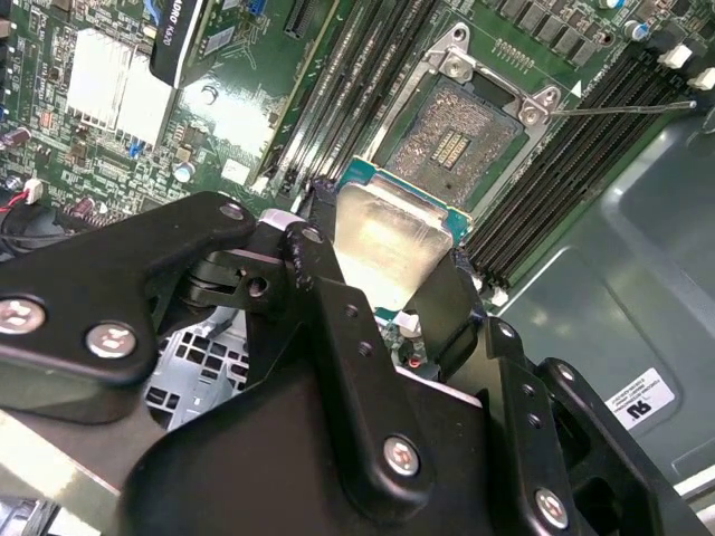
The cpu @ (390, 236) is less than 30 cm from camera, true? yes
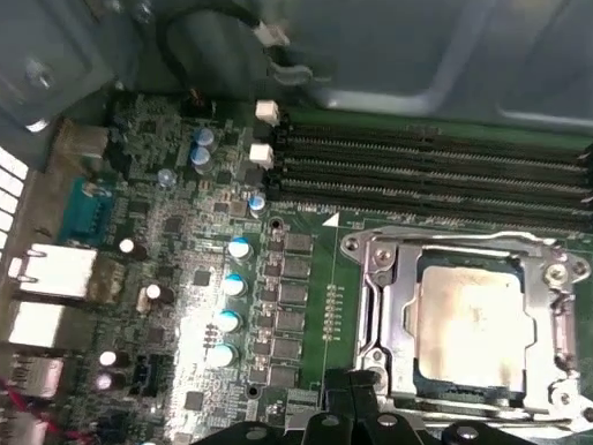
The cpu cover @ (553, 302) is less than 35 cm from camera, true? yes
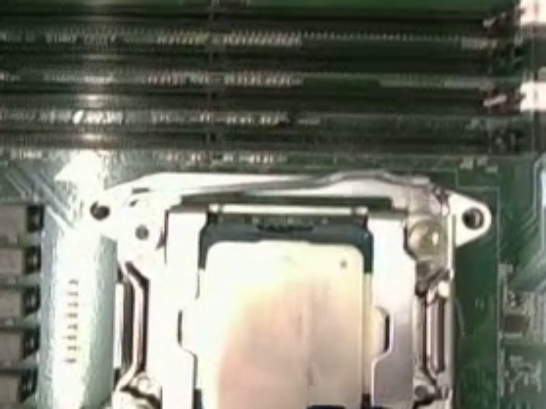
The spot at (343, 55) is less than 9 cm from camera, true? no
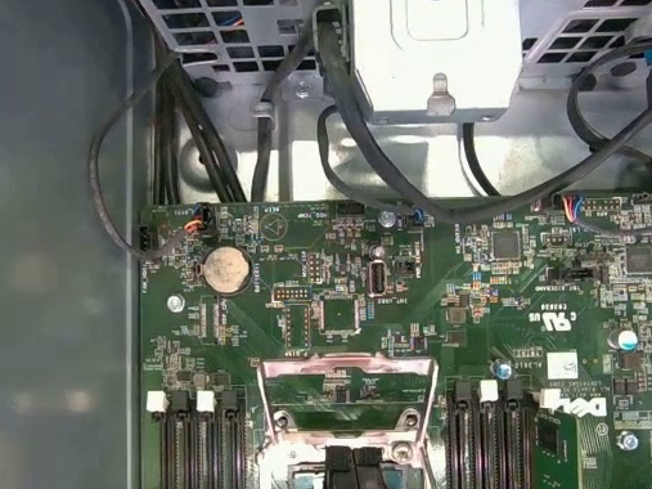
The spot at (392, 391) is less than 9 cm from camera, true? no
